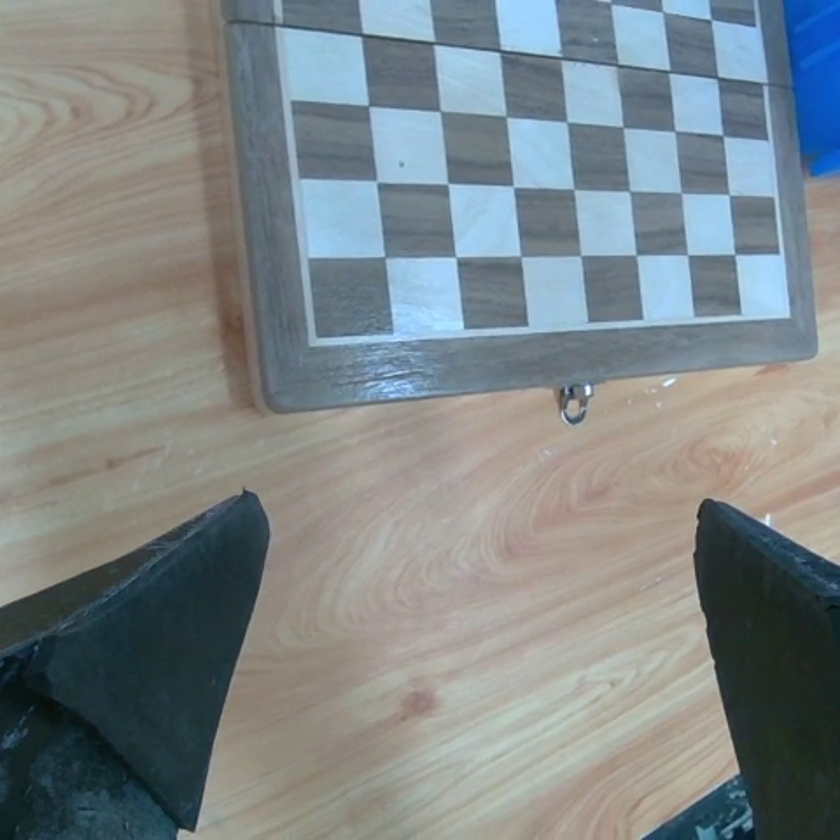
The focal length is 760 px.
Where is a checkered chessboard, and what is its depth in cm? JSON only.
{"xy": [538, 193], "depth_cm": 32.9}
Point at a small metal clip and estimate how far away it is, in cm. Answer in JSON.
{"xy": [574, 394], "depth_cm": 35.5}
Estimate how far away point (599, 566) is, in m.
0.366
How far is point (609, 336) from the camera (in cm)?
34.4
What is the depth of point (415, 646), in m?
0.325
